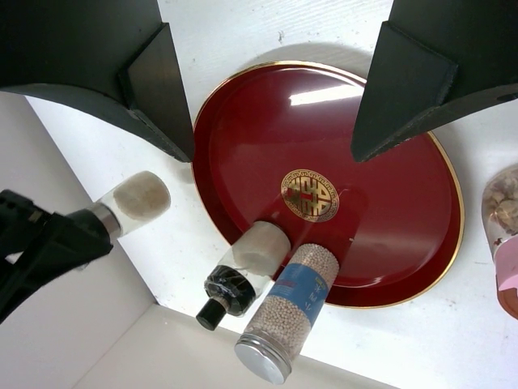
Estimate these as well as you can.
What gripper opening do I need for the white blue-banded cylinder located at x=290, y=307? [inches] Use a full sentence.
The physical width of the white blue-banded cylinder located at x=290, y=307 comes out to 2.1 inches.
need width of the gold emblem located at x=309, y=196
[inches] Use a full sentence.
The physical width of the gold emblem located at x=309, y=196 comes out to 2.7 inches.
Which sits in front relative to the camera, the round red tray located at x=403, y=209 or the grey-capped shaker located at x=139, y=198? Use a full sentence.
In the depth comparison of the round red tray located at x=403, y=209 and the grey-capped shaker located at x=139, y=198, the closer one is the round red tray.
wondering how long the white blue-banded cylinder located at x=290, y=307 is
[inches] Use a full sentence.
Judging from the image, the white blue-banded cylinder located at x=290, y=307 is about 6.1 inches long.
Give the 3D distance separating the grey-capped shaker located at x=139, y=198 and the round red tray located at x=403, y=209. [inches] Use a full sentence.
The distance from the grey-capped shaker located at x=139, y=198 to the round red tray located at x=403, y=209 is 11.3 inches.
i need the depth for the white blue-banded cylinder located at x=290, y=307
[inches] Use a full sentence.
The camera sees the white blue-banded cylinder located at x=290, y=307 at a depth of 12.6 inches.
